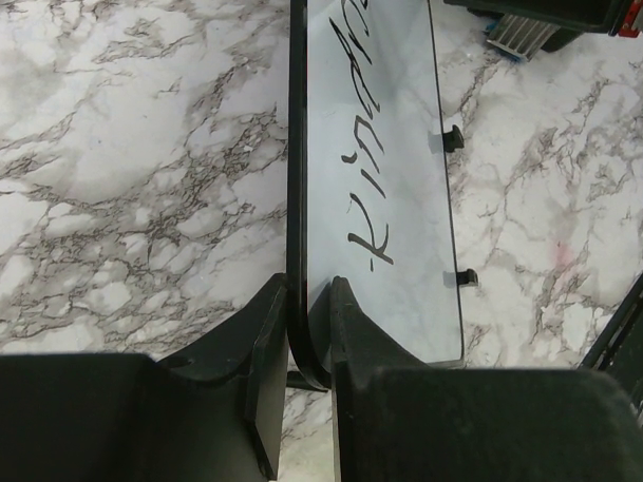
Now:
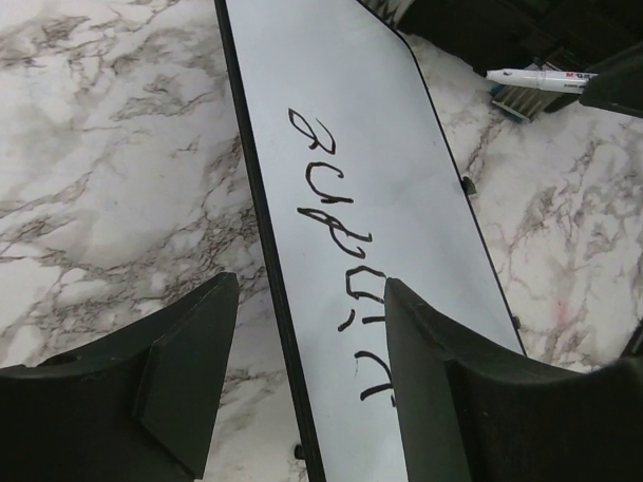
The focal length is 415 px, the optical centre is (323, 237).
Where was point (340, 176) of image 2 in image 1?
moved
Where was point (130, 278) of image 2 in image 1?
[115, 213]
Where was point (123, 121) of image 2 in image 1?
[104, 64]
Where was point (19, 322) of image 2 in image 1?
[10, 252]
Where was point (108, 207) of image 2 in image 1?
[92, 145]
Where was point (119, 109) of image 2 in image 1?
[101, 52]
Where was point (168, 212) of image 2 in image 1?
[151, 150]
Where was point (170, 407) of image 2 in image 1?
on the gripper
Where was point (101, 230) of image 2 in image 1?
[86, 167]
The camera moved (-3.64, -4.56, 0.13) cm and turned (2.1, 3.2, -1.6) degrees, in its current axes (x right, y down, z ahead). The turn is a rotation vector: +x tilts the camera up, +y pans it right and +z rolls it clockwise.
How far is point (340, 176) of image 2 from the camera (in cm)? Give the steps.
Match in image 1: it moved, so can't triangulate
Depth by eye: about 26.2 cm
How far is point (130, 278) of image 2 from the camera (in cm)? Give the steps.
Match in image 1: (115, 213)
Lens distortion: small
Without the rotation = (115, 213) rotated by (-2.1, -3.2, 1.6) degrees = (86, 221)
Parallax in y = 221 - 278 = -57 px
Pixels from centre = 221 - 237 = -16 px
Depth = (focal length * move down - pixels from centre * move ahead) / parallax = (415 * (-4.56) - (-16) * 0.13) / (-57) = (-1892.4 - (-2.08)) / (-57) = -1890.32 / (-57) = 33.2 cm
